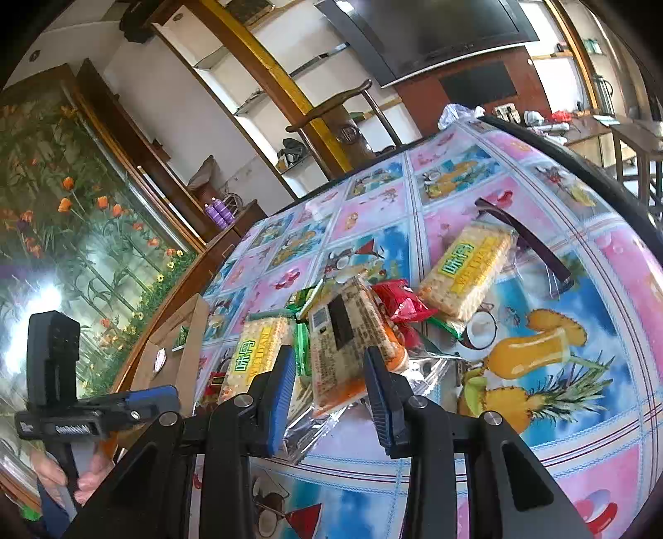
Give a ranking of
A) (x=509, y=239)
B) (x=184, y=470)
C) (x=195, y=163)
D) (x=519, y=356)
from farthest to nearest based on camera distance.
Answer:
(x=195, y=163) > (x=509, y=239) > (x=519, y=356) > (x=184, y=470)

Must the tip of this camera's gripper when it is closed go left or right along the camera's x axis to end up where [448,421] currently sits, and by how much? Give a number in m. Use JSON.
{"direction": "right", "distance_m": 0.037}

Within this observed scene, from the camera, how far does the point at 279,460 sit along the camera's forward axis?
165 millimetres

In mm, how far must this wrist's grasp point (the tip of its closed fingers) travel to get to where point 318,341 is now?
53

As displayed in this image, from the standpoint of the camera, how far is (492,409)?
110mm

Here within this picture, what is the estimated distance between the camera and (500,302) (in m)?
0.152

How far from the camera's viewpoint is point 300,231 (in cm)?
52.1

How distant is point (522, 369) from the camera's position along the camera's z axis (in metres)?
0.112

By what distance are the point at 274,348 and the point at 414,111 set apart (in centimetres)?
160.4

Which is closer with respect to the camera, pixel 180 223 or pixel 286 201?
pixel 180 223

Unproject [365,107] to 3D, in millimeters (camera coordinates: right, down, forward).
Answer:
(236, -1100, 1276)

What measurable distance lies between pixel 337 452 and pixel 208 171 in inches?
75.94

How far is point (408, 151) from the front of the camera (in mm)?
509

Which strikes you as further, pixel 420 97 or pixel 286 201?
pixel 286 201

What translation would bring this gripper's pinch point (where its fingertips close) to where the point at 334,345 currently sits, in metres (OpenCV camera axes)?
(0.003, 0.003, 0.036)

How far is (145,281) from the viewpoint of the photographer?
1.156 m

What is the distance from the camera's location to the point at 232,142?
1535 mm

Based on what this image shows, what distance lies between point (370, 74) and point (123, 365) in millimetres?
2042

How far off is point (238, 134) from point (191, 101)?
496 mm

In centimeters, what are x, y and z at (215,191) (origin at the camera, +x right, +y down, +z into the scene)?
(-85.4, -72.4, 172.2)

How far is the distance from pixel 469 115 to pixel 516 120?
49.8cm

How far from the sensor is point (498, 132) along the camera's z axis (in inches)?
11.69

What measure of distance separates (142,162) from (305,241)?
1686mm

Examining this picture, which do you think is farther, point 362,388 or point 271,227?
point 271,227

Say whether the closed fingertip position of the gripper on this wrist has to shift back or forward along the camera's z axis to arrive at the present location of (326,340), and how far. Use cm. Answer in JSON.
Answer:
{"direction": "forward", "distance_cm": 4.6}

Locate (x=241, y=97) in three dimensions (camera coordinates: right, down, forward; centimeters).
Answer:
(-55.4, -122.4, 124.5)

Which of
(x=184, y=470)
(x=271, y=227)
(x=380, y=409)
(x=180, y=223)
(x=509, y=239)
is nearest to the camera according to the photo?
(x=184, y=470)
